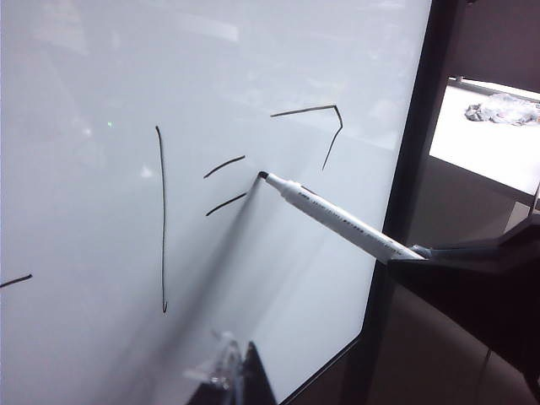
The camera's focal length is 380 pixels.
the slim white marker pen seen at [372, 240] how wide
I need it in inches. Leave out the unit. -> 0.5
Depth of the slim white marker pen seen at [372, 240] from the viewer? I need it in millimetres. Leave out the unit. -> 233
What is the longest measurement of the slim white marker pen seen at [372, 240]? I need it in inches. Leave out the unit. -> 4.3
